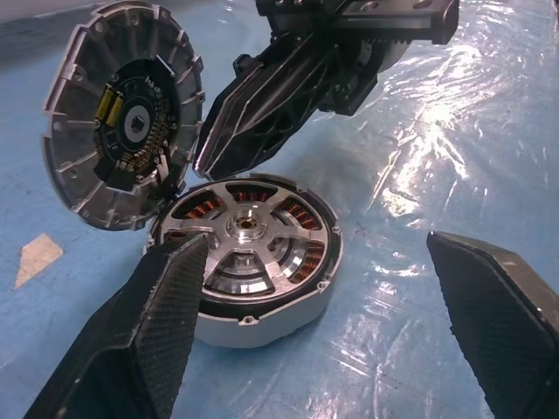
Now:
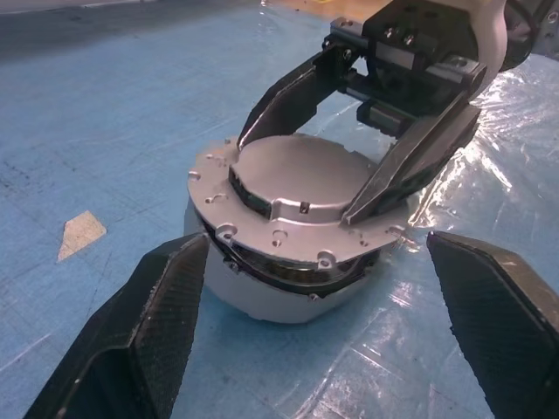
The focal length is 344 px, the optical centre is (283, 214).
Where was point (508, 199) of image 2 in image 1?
[460, 177]
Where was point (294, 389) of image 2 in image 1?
[247, 388]
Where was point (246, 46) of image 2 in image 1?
[203, 45]
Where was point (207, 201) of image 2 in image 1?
moved
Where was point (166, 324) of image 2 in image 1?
on the gripper
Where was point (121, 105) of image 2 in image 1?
hidden
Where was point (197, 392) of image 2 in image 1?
hidden
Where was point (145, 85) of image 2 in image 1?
hidden
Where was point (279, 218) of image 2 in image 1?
moved
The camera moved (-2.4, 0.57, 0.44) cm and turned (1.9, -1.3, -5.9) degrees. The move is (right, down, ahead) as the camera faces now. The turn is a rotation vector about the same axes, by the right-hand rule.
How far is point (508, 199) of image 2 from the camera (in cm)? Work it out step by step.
Match in image 1: (460, 177)
Lens distortion: small
Without the rotation = (460, 177) rotated by (-1.9, 1.3, 5.9) degrees = (472, 207)
Disparity in x = 472 - 508 = -36 px
Pixels from centre = 472 - 283 = 189 px
Depth = (focal length * move right - pixels from centre * move ahead) / disparity = (344 * (-2.4) - 189 * 0.44) / (-36) = (-825.6 - 83.16) / (-36) = -908.76 / (-36) = 25.2 cm
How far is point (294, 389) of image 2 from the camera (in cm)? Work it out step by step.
Match in image 1: (247, 388)
Lens distortion: small
Without the rotation = (247, 388) rotated by (-1.9, 1.3, 5.9) degrees = (236, 398)
Disparity in x = 236 - 294 = -58 px
Pixels from centre = 236 - 283 = -47 px
Depth = (focal length * move right - pixels from centre * move ahead) / disparity = (344 * (-2.4) - (-47) * 0.44) / (-58) = (-825.6 - (-20.68)) / (-58) = -804.92 / (-58) = 13.9 cm
